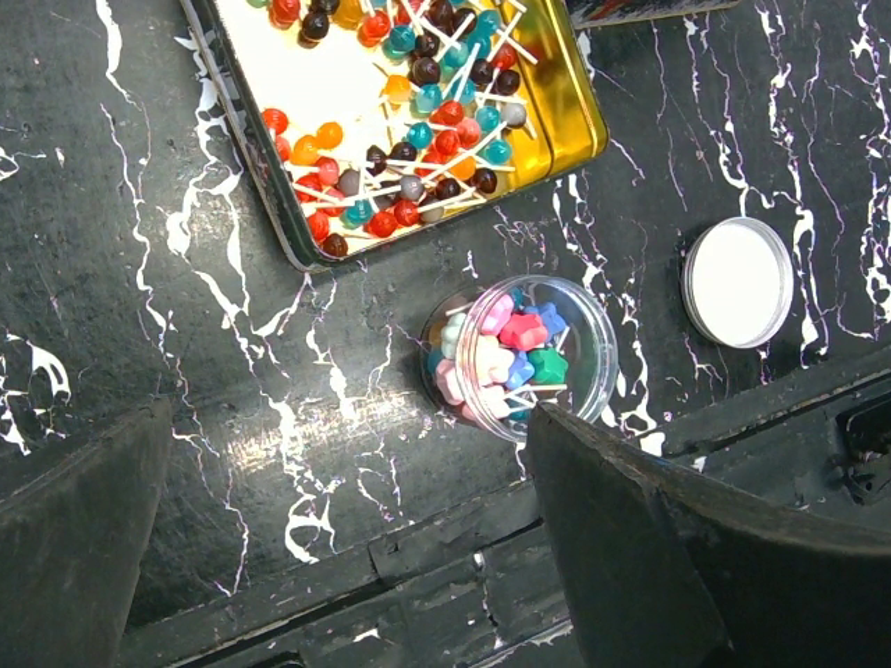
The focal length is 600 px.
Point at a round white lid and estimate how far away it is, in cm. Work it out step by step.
Location: (738, 272)
Endpoints: (738, 217), (738, 347)
Apparent size = 347 - 217 = 130 px
True size ≈ 8.6 cm
Distance = focal length · true size / apparent size = 600 · 8.6 / 130 = 39.7 cm
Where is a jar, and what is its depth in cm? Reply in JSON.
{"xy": [586, 341], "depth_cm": 33.5}
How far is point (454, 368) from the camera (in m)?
0.300
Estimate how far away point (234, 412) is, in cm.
30.8
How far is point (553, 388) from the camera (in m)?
0.330
